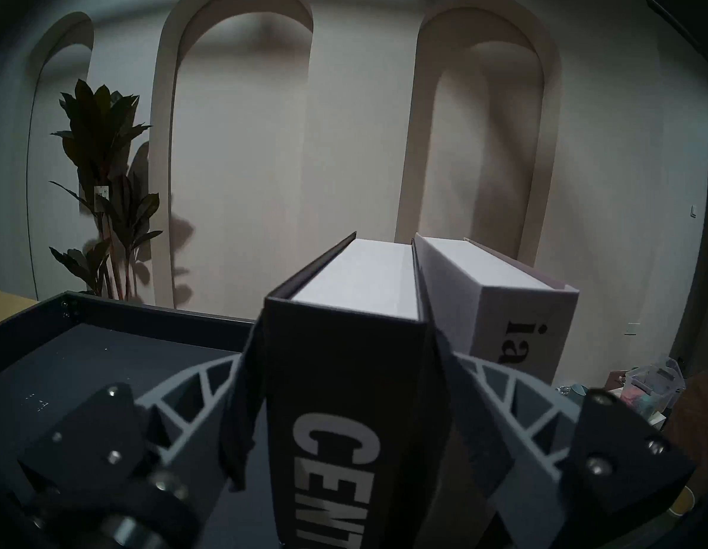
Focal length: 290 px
Work out how far the grey ianra book near (519, 316) is from the camera's viewpoint.
0.11 m
Checking: how far is point (470, 200) from my camera right now?
1.59 m
Depth of point (613, 206) from the viewer?
1.40 m
In this picture, how far from the camera is point (561, 38)?
1.17 m
At what distance from the camera does point (285, 128) appear?
1.48 m
